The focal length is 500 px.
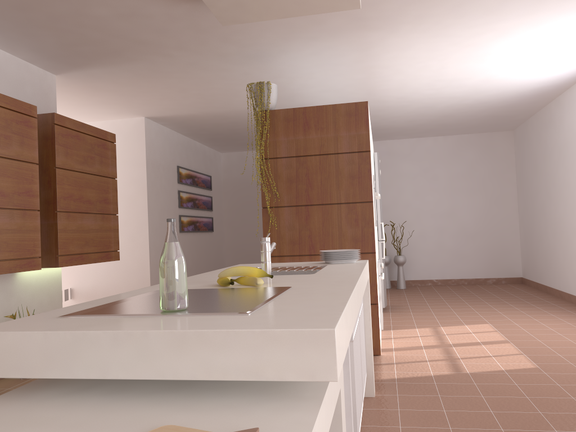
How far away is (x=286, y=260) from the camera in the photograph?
13.2ft

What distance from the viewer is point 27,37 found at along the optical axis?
12.0 feet

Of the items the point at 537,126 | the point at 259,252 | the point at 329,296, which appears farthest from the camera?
the point at 259,252

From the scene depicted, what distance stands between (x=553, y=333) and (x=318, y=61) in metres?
3.17

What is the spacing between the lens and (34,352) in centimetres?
106

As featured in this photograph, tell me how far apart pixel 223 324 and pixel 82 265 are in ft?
19.0

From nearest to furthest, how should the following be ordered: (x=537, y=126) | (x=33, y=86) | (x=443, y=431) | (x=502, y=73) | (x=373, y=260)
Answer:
(x=443, y=431) → (x=373, y=260) → (x=33, y=86) → (x=502, y=73) → (x=537, y=126)

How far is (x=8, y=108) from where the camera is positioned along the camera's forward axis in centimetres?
340

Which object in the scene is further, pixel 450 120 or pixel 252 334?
pixel 450 120

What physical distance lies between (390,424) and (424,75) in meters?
3.58

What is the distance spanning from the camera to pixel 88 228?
423cm

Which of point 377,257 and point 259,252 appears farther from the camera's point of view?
point 259,252

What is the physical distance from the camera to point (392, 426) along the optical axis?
2.48 meters

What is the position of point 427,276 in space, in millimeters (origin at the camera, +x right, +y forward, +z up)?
(2347, 8376, -1015)

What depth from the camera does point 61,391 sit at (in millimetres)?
1139

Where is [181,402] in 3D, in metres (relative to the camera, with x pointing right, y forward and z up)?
(-0.22, 1.03, -0.38)

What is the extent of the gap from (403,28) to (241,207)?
18.5 feet

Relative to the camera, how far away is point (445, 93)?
5.68 meters

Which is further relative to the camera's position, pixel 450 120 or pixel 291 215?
pixel 450 120

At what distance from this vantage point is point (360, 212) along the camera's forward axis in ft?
12.9

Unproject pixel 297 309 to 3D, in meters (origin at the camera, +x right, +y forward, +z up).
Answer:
(0.02, 1.20, -0.23)

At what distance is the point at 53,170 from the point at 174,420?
341cm

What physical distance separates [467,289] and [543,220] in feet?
4.89
